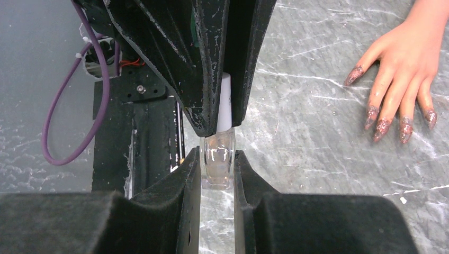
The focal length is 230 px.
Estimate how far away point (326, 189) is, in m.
0.278
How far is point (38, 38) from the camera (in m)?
0.403
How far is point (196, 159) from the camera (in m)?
0.120
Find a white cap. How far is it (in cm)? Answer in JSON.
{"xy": [225, 112], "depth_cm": 12.3}
